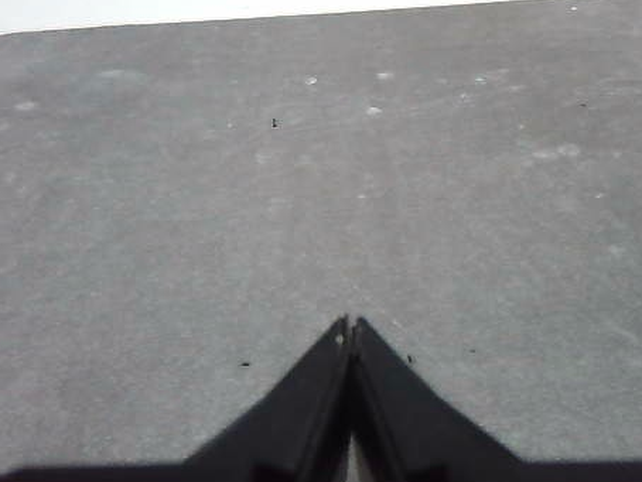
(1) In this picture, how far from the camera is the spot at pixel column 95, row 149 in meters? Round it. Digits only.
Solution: 0.45
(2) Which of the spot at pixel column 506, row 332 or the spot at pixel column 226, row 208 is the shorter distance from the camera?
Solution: spot at pixel column 506, row 332
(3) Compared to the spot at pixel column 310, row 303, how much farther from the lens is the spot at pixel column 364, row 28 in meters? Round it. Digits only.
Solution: 0.34
